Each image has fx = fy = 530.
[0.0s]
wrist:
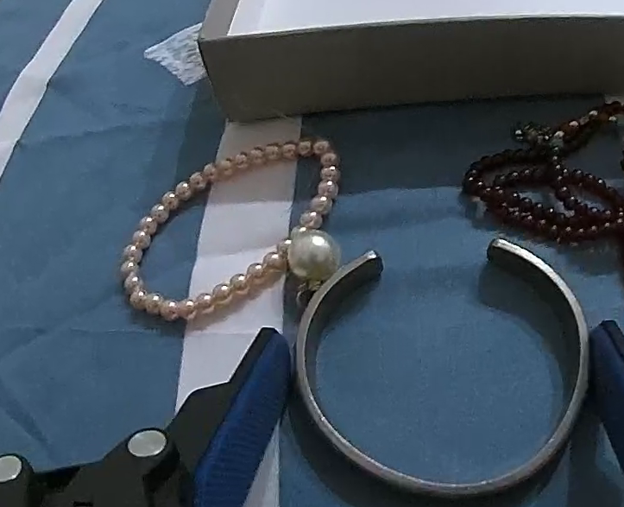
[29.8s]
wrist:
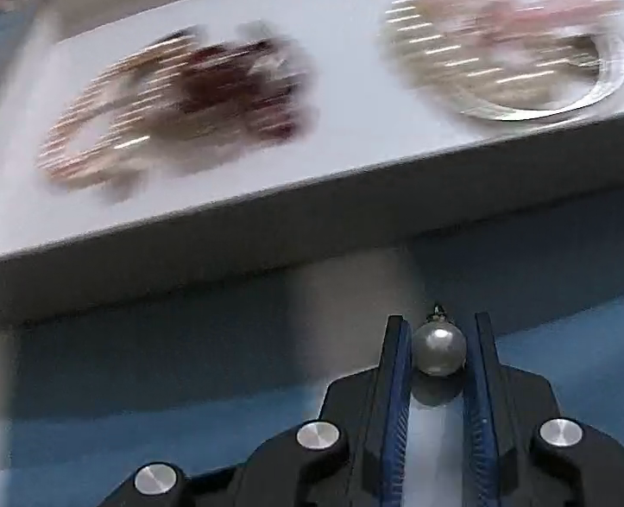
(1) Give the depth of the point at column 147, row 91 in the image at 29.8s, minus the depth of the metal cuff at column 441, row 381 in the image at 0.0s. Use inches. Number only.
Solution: 2.7
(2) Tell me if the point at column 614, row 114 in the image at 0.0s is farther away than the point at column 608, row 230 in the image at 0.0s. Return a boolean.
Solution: true
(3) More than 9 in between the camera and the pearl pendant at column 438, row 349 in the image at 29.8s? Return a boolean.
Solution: false
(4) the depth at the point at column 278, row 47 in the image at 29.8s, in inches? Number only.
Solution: 7.6
